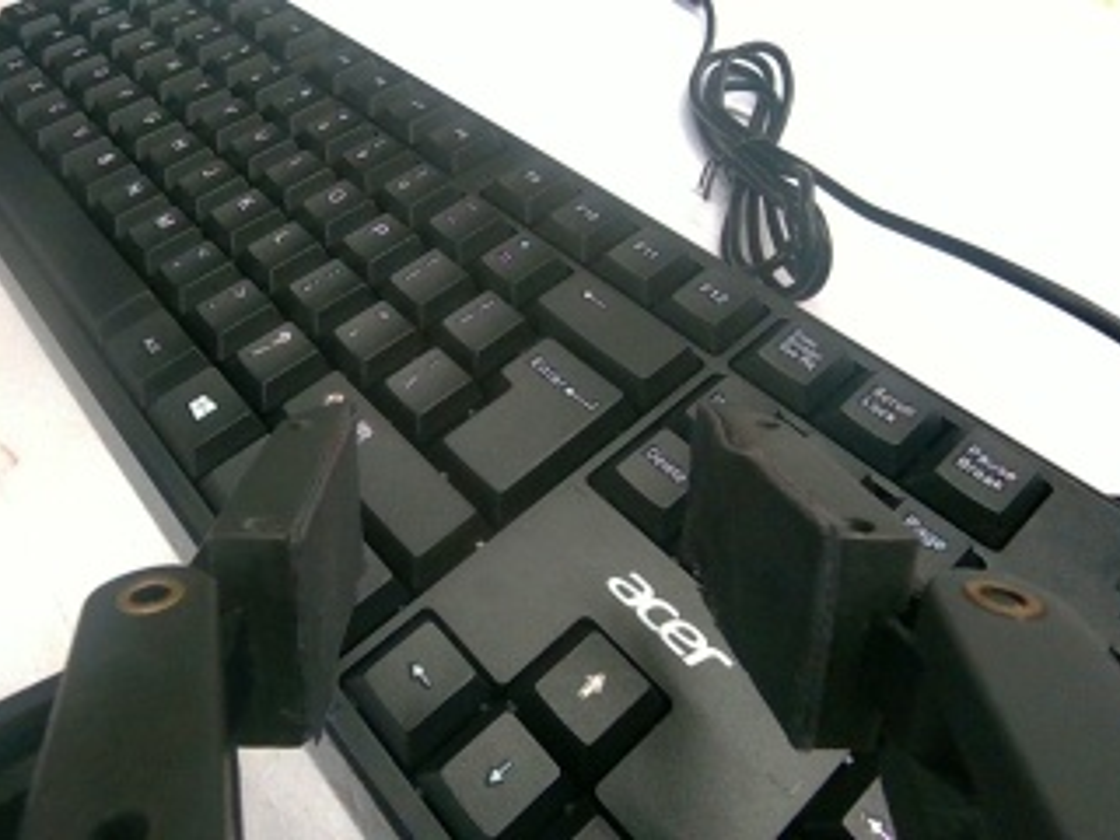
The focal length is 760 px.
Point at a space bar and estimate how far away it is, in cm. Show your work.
Position in the image: (89, 274)
Edge pixels: (21, 248), (75, 204)
Span in the image = √((75 - 21)² + (248 - 204)²) = 70 px
Actual span ≈ 1.8 cm
Distance = focal length · actual span / span in the image = 760 · 1.8 / 70 = 19.5 cm
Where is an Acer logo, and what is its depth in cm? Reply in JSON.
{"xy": [687, 642], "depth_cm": 12.2}
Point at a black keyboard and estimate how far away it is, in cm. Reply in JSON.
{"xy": [292, 243], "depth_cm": 18.2}
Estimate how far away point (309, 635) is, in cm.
7.6
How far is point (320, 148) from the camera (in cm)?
20.8
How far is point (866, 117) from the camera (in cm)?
24.0
